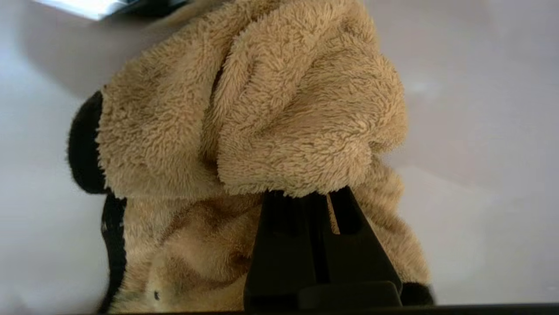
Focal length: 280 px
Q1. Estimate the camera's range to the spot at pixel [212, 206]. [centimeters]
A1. Around 12.1 centimeters

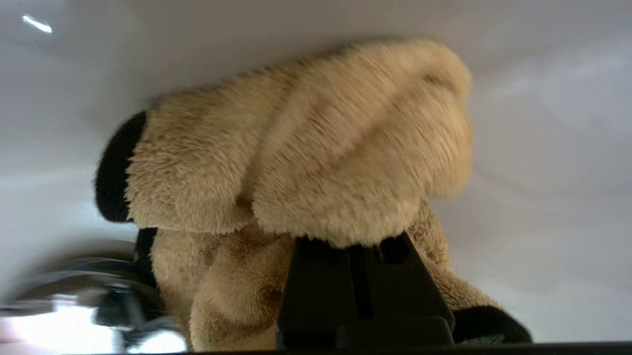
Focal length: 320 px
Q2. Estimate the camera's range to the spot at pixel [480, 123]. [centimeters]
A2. Around 13.4 centimeters

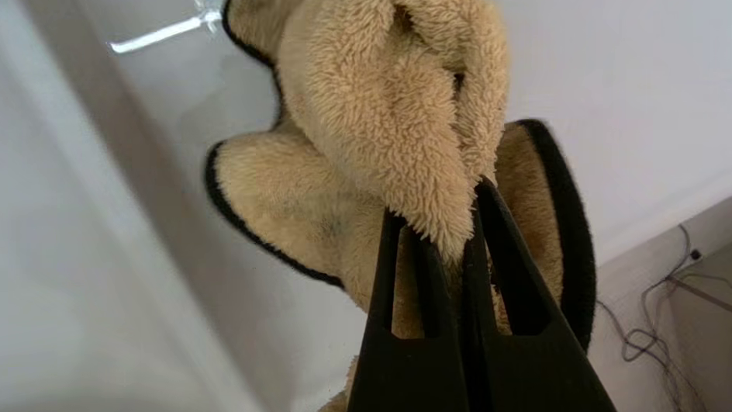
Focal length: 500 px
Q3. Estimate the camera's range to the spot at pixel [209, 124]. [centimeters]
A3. Around 26.0 centimeters

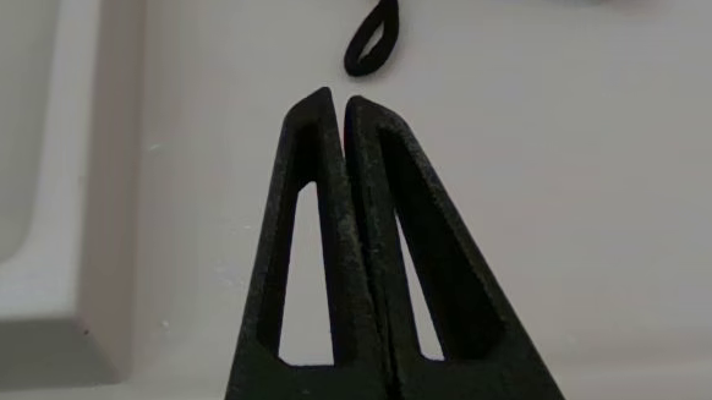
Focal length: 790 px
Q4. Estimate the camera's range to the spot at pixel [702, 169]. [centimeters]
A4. Around 31.0 centimeters

